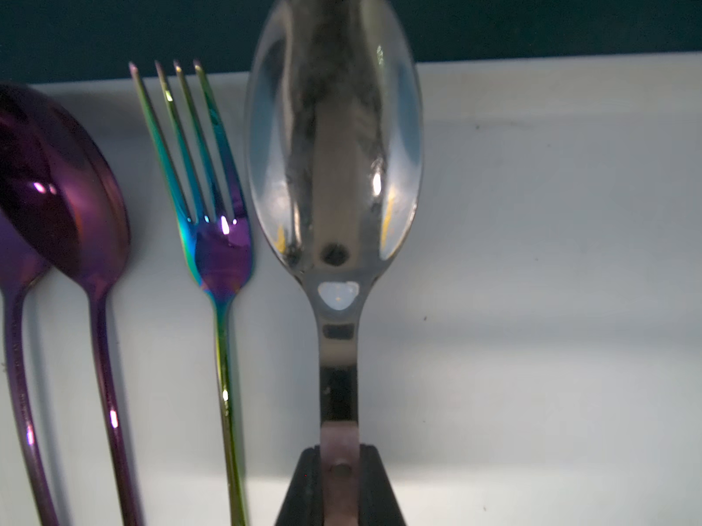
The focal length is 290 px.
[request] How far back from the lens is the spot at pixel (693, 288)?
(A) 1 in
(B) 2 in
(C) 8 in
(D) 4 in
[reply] D
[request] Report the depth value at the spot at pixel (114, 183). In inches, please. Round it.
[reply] 4 in
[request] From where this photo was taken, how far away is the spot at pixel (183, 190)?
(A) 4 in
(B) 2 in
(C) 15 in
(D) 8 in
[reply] A
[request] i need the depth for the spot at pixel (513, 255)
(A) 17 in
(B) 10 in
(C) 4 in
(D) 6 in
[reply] C
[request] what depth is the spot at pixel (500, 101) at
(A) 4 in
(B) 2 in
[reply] A
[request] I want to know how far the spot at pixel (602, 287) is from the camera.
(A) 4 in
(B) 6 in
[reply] A
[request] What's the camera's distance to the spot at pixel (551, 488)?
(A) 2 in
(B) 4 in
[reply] B
